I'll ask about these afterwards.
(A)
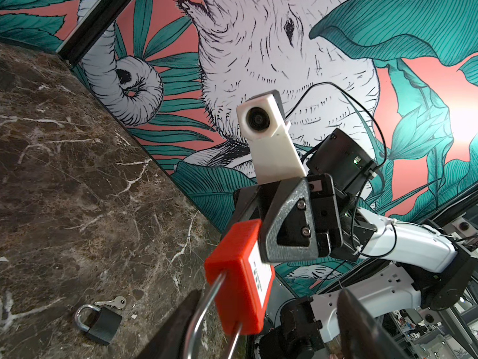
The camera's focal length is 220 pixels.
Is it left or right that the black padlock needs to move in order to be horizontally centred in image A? right
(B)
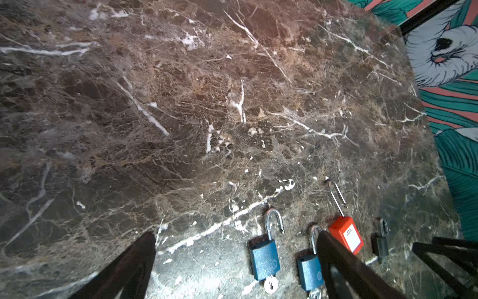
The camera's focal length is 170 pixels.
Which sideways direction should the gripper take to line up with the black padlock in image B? right
